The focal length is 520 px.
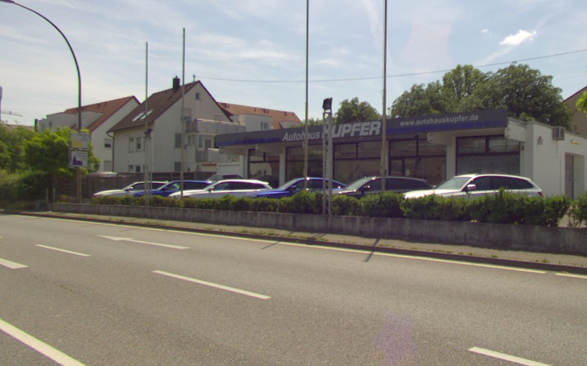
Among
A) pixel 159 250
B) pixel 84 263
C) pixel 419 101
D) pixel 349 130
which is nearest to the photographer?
pixel 84 263

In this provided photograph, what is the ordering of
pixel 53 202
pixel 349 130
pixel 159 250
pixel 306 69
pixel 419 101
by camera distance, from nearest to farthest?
pixel 159 250
pixel 306 69
pixel 349 130
pixel 53 202
pixel 419 101

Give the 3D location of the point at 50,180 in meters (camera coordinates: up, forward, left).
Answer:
(0.16, 31.29, 13.73)

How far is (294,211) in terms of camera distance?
14940 mm

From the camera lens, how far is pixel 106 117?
7111 centimetres

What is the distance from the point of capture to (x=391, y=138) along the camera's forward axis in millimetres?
25089

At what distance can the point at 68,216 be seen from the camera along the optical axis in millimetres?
24216

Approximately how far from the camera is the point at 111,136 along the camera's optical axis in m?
71.1

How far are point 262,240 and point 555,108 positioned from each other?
38932 millimetres

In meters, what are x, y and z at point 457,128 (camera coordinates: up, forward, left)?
(2.30, 21.68, -7.13)

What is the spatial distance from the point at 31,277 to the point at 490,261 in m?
7.44

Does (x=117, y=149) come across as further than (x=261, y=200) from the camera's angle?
Yes

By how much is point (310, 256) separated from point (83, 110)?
263 feet

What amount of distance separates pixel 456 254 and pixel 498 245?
4.34 ft

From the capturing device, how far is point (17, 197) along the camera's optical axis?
31382 mm

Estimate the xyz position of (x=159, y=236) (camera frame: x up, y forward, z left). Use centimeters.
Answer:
(-147, 1533, 378)

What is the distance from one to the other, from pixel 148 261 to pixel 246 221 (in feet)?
20.4

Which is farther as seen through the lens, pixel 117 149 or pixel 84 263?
pixel 117 149

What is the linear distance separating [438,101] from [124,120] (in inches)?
1355

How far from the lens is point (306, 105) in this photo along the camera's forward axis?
599 inches

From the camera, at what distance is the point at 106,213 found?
2361 cm

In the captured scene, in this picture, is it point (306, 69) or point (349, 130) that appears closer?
point (306, 69)

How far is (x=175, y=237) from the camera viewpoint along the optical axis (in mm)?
14652
